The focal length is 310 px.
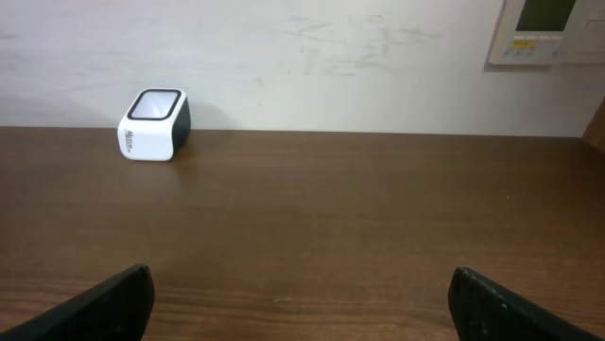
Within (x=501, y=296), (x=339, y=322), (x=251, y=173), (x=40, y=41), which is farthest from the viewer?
(x=40, y=41)

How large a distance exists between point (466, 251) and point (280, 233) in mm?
211

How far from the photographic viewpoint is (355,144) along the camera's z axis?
579 millimetres

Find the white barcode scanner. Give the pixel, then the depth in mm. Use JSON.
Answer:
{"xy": [153, 124], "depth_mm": 488}

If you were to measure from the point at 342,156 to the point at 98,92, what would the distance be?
0.496 metres

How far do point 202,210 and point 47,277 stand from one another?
166 mm

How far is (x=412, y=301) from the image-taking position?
0.929ft

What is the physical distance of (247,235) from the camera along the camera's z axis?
14.16 inches

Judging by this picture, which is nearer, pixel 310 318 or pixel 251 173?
pixel 310 318

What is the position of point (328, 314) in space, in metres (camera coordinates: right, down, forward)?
(0.026, 0.129, 0.271)

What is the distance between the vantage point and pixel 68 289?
289mm

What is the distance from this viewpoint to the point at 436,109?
0.607m

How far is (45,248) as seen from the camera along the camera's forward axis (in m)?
0.336

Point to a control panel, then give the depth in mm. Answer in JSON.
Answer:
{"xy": [553, 29], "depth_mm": 515}

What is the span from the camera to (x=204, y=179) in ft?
1.521

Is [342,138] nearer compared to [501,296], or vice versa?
[501,296]

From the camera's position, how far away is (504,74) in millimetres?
568

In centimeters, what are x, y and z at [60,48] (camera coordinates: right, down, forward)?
(-44.4, -22.3, 56.3)
